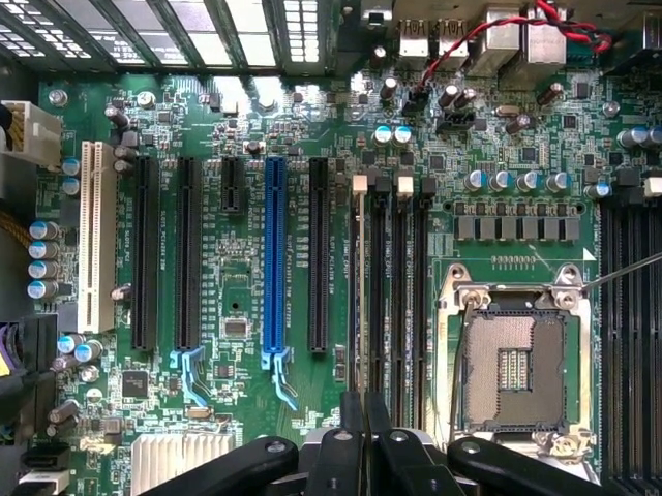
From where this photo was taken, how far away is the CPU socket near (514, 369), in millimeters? 197 mm or so.
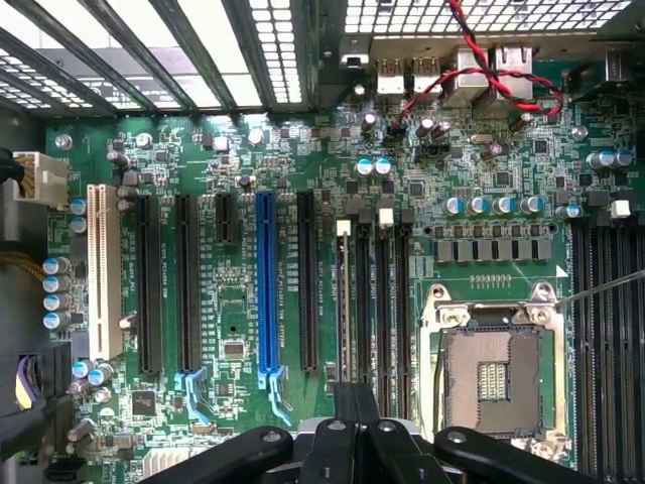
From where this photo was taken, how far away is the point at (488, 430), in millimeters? 205 mm or so.
